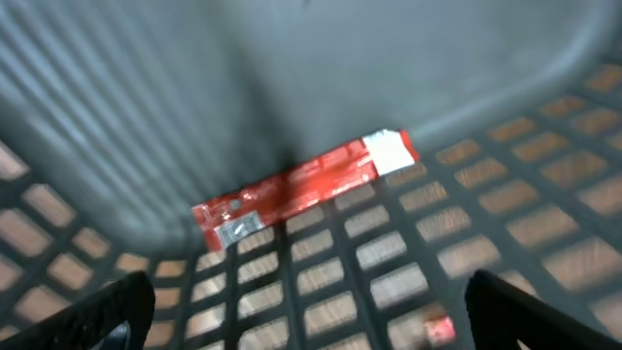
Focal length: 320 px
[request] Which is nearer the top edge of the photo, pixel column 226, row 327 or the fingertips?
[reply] the fingertips
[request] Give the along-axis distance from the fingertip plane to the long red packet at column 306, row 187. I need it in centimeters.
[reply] 11.0 cm
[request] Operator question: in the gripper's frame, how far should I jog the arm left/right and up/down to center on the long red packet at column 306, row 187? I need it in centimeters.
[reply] left: 0.3 cm, down: 2.5 cm
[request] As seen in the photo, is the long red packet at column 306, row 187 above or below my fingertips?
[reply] above
